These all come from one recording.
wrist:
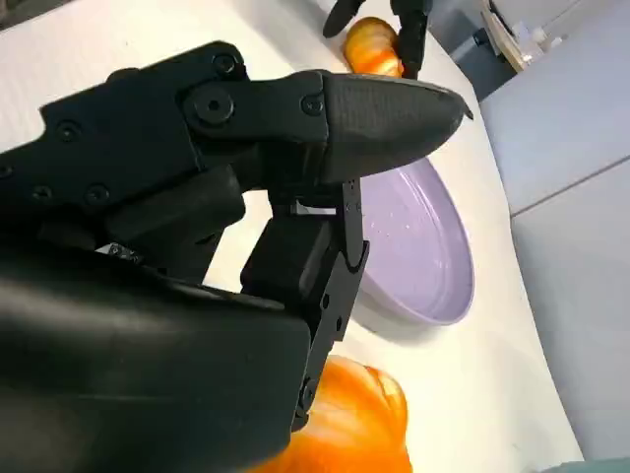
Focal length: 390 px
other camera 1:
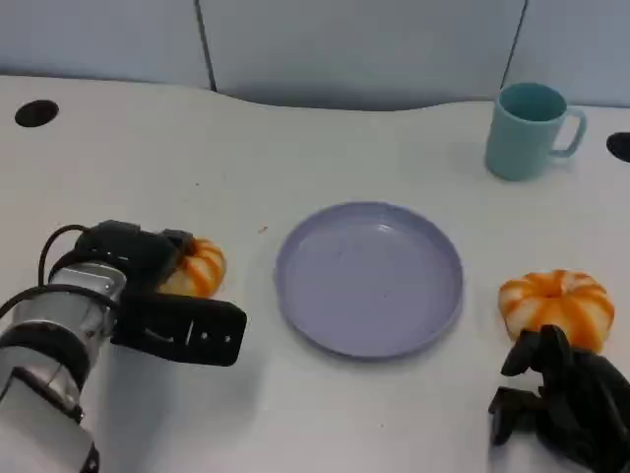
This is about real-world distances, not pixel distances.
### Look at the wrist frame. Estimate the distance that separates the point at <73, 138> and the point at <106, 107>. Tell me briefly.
Looks like 0.007 m.

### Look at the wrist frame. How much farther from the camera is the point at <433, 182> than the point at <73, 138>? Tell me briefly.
The point at <433, 182> is farther by 0.312 m.

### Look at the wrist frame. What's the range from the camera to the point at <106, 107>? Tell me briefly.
0.063 m.

